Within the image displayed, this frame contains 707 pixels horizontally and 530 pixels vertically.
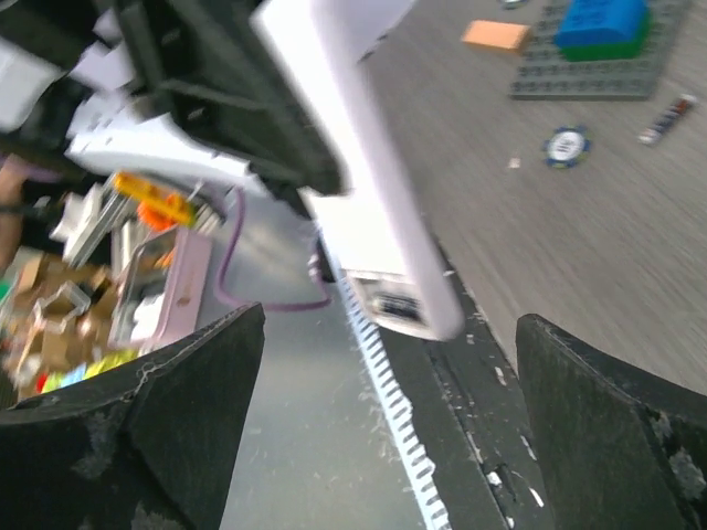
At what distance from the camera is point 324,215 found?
0.640 feet

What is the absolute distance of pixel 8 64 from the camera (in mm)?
337

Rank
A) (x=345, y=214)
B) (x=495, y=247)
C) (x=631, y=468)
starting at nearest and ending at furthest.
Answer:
(x=631, y=468)
(x=345, y=214)
(x=495, y=247)

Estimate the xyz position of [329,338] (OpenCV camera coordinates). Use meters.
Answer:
(-0.025, 0.080, 0.522)

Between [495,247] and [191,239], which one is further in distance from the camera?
[191,239]

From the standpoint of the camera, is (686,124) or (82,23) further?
(686,124)

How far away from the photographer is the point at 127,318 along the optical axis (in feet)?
2.81

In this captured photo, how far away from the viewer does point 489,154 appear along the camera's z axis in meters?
0.44

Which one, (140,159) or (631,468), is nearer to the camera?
(631,468)

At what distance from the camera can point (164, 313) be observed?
0.72 metres

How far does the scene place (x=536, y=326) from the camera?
0.400 ft

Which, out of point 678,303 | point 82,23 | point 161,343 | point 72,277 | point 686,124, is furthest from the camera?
point 72,277

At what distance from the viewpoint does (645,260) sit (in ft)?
1.03

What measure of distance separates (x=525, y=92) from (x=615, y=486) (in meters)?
0.41

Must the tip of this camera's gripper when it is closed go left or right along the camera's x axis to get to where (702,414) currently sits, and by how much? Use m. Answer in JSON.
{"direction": "right", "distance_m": 0.039}

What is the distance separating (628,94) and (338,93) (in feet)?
0.99

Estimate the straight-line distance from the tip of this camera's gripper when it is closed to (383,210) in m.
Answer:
0.04

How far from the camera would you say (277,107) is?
0.523ft

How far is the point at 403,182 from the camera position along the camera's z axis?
0.16 meters

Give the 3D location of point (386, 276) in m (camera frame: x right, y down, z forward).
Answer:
(0.013, 0.004, 0.183)

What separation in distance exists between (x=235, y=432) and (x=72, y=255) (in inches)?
54.54

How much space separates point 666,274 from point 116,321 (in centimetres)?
83.2

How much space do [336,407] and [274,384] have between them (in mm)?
114

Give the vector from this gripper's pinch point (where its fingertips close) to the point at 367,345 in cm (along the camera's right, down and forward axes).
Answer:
(0.4, 6.3, 32.9)

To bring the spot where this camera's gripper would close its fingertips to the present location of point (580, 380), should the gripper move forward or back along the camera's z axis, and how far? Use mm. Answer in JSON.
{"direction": "back", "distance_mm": 58}

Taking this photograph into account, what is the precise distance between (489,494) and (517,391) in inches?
3.03

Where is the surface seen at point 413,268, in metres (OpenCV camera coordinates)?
(0.021, 0.001, 0.167)
